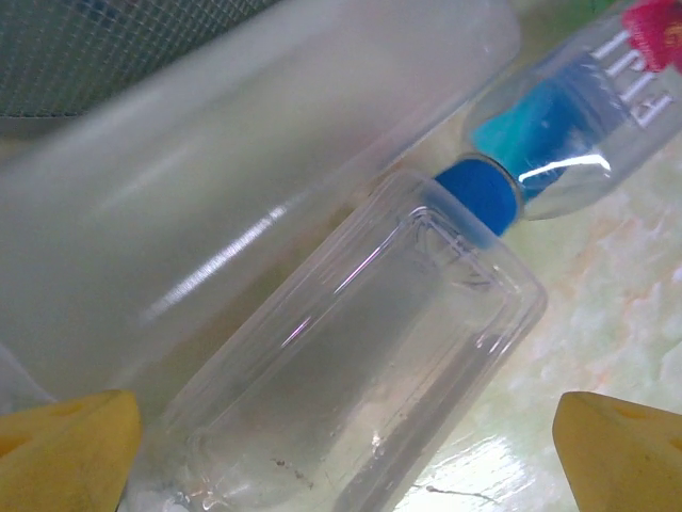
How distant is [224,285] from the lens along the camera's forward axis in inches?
5.87

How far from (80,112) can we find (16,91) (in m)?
0.020

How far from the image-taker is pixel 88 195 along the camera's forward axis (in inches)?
5.50

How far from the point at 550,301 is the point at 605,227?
5.0cm

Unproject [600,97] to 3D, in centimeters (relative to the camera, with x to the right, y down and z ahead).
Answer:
(8.7, -5.3, 13.9)

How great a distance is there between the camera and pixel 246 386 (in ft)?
0.474

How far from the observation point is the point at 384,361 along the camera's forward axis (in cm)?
15.9

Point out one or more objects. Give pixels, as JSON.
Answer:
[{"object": "clear square-sided bottle", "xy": [362, 384]}]

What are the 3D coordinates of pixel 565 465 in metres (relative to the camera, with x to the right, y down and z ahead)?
(0.048, 0.045, 0.089)

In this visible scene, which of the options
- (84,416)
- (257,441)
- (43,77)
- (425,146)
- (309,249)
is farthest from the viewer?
(425,146)

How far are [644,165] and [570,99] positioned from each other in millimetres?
109

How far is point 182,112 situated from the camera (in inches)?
6.17

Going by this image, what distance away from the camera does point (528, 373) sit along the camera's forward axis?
0.173 meters

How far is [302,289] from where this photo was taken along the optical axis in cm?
15.6

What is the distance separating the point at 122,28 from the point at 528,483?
20.9 centimetres

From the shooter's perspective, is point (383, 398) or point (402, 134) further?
point (402, 134)

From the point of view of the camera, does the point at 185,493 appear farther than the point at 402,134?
No

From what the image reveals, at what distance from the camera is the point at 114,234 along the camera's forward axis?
0.454ft
